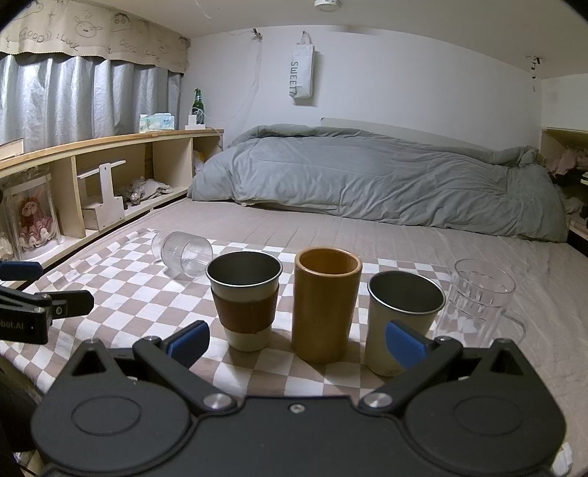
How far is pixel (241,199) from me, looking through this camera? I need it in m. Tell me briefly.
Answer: I'd estimate 1.118 meters.
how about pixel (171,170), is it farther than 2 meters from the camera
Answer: No
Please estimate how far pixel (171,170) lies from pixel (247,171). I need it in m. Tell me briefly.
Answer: ~0.440 meters
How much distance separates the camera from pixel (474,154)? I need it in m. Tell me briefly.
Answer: Looks like 1.175 meters.
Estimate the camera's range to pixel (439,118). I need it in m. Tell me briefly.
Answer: 1.211 meters or so.
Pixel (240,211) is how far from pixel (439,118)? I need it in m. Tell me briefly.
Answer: roughly 1.154 meters
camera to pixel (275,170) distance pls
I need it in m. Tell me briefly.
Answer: The camera is 1.106 meters from pixel (275,170).
